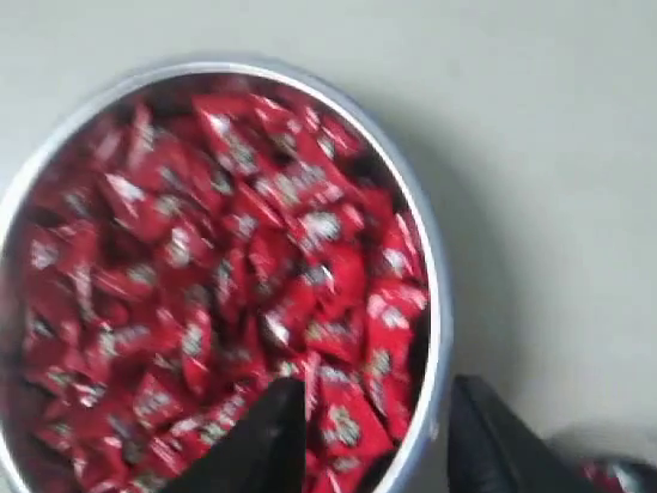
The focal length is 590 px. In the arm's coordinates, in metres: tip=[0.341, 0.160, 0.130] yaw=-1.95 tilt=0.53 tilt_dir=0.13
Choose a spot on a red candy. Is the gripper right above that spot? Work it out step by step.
Red candy: at (211, 253)
Spot straight below the gripper: (464, 365)
Error right in the picture ≈ -0.116 m
Error up in the picture ≈ 0.050 m
Picture right, in the arm's axes = (cos(yaw), sin(yaw)) = (cos(-1.95), sin(-1.95)) = (-0.370, -0.929)
Picture up, in the arm's axes = (-sin(yaw), cos(yaw)) = (0.929, -0.370)
Move = error right · picture right + error up · picture up = -0.116 · (-0.370, -0.929) + 0.050 · (0.929, -0.370) = (0.089, 0.089) m
Target = tip + move = (0.341, 0.160) + (0.089, 0.089) = (0.430, 0.249) m
Length of the move = √(0.089² + 0.089²) = 0.126 m
Lined up (within 0.02 m)? 0.126 ≥ 0.02, so no
